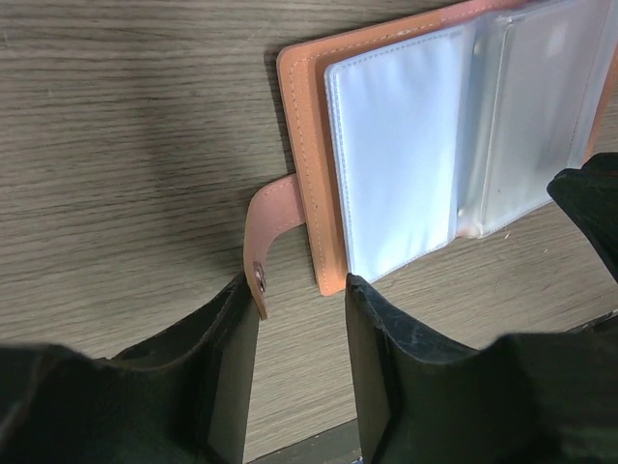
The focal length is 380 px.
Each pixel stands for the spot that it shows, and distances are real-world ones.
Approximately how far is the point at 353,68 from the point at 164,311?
110 mm

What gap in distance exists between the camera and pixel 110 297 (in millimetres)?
132

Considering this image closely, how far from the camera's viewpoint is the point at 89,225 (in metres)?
0.12

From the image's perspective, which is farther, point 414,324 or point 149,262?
point 149,262

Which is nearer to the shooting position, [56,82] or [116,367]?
[116,367]

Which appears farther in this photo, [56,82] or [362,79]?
[362,79]

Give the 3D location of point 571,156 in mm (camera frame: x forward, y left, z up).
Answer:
(182, -126, 38)

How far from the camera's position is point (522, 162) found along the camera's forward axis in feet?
0.55

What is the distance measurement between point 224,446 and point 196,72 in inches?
3.79

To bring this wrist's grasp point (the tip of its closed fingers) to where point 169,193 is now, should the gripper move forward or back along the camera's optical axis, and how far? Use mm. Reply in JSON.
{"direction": "back", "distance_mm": 27}

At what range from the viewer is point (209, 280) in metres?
0.15

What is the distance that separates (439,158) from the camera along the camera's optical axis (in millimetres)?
149

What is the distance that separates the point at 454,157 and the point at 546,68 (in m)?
0.05

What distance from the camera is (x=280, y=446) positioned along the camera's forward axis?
9.11 inches

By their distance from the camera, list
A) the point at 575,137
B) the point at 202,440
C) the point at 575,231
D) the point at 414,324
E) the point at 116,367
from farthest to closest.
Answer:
the point at 575,231
the point at 575,137
the point at 414,324
the point at 202,440
the point at 116,367

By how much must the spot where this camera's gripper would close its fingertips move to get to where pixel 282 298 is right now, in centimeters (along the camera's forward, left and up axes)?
(1.8, 0.9, -1.0)

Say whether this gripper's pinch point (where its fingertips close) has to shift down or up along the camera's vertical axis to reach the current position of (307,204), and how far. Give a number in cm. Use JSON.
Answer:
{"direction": "up", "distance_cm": 2.9}

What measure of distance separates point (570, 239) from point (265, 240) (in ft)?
0.71

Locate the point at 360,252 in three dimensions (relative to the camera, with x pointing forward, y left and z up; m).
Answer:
(0.156, -0.021, -0.008)

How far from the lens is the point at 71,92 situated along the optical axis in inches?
3.83

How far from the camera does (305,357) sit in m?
0.20

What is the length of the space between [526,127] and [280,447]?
22.0cm

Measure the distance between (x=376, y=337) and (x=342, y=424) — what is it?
19.7 centimetres

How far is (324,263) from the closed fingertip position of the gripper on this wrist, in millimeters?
15

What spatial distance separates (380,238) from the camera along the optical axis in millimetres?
157

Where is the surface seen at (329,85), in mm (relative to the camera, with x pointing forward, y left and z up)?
(115, -6, 45)

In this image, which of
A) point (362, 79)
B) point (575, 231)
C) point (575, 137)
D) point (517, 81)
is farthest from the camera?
point (575, 231)
